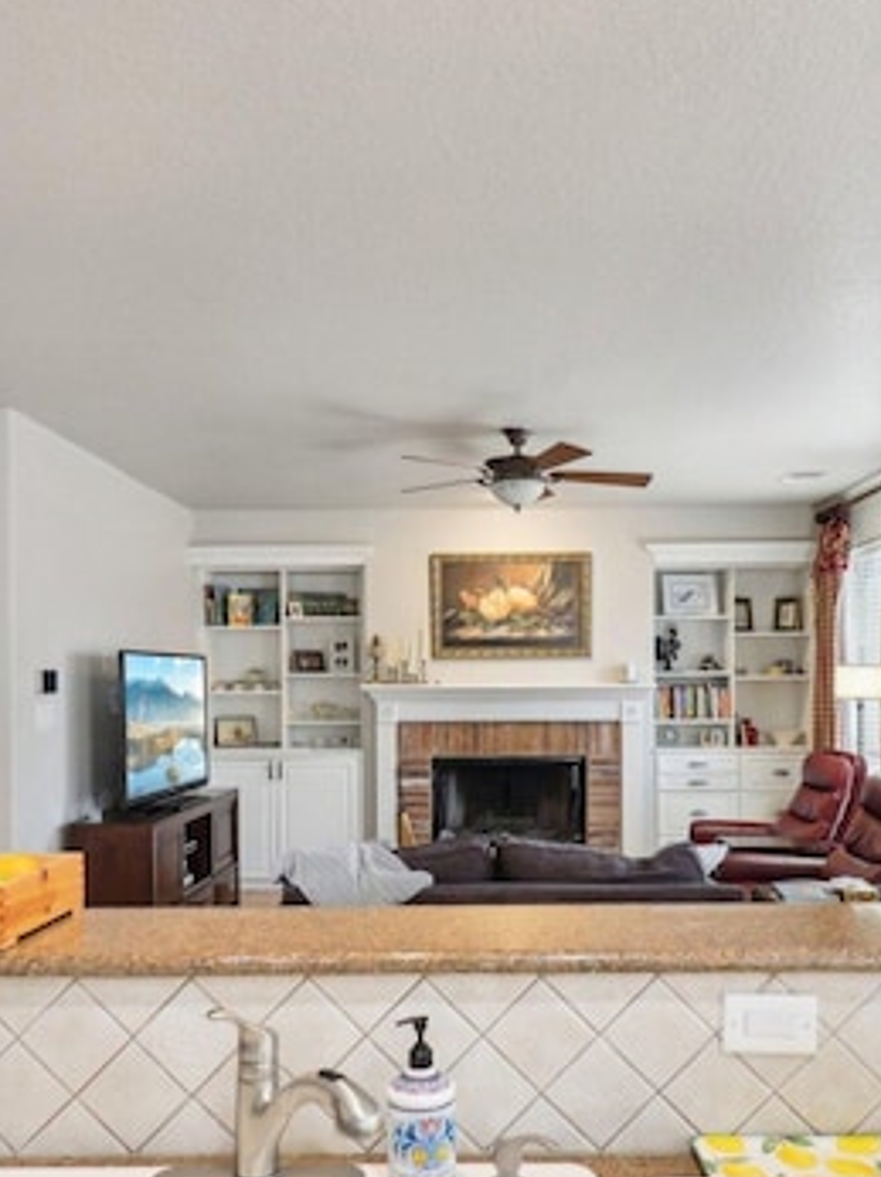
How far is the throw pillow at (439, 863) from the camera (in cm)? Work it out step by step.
Endpoints: (397, 854), (494, 855)
True size ≈ 30.0 cm
Size in pixels = √((494 - 397)² + (855 - 854)²) = 97 px
Focal length ≈ 1090 px
Depth = focal length · true size / size in pixels = 1090 · 30.0 / 97 = 337.1 cm
